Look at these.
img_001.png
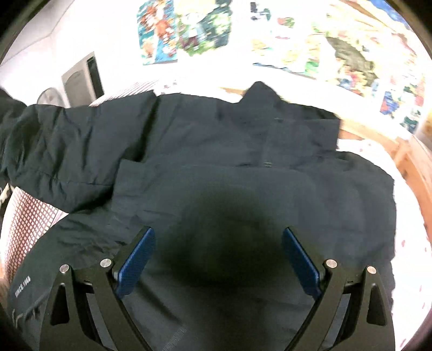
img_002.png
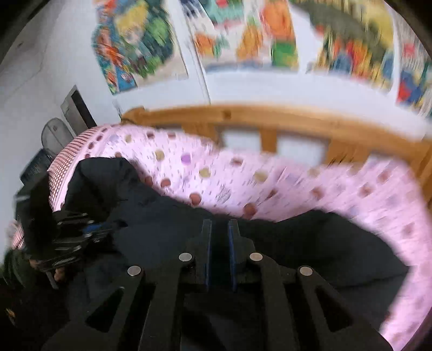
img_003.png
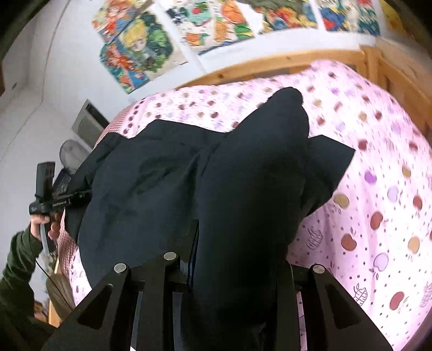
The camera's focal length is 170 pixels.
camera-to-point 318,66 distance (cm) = 27
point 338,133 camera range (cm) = 17
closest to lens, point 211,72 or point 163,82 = point 211,72
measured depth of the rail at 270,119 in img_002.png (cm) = 37
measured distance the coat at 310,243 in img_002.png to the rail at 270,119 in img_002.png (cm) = 32
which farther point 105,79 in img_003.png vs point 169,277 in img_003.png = point 105,79 in img_003.png
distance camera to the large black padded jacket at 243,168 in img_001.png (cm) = 25
